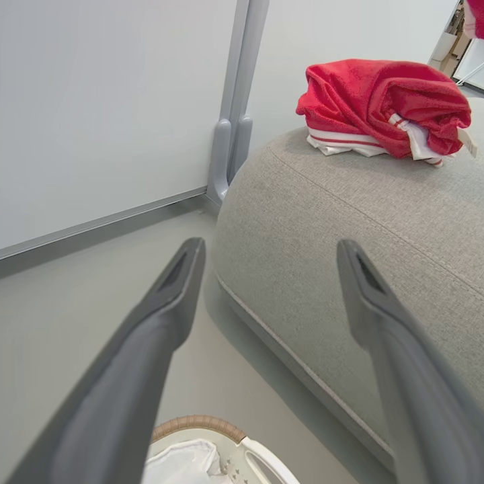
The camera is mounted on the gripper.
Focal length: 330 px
How wide does the cloth at pixel (376, 103) measure, in inches? Use a full sentence. A grasp on the cloth at pixel (376, 103) requires a jaw opening of about 3.9 inches.
distance the white basket at pixel (244, 452) and the cloth at pixel (376, 103)
Measure in inches. Reply in plain English. Straight-line distance, the white basket at pixel (244, 452) to the cloth at pixel (376, 103): 14.9 inches.
How long is the cloth at pixel (376, 103) in reality, in inches? Use a full sentence. The estimate for the length of the cloth at pixel (376, 103) is 7.4 inches.
